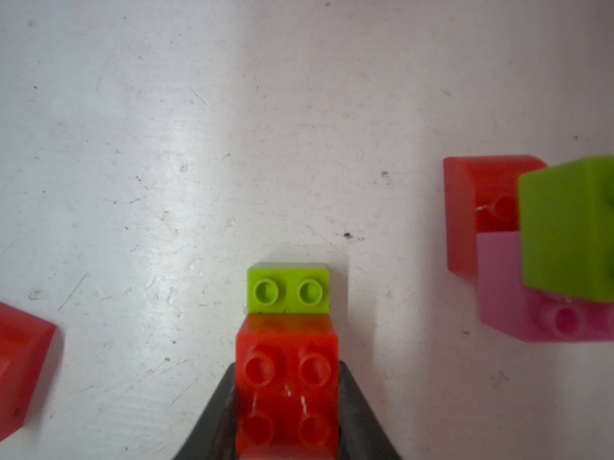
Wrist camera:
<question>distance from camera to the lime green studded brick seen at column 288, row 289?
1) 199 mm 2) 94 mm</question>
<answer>2</answer>
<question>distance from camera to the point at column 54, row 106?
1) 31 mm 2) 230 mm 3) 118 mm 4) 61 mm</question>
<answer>3</answer>
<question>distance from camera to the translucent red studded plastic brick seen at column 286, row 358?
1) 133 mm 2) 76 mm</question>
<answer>2</answer>
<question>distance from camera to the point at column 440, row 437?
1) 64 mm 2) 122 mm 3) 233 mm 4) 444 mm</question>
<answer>2</answer>
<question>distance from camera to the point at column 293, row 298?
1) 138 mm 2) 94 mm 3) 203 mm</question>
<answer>2</answer>
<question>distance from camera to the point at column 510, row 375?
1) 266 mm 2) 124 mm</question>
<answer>2</answer>
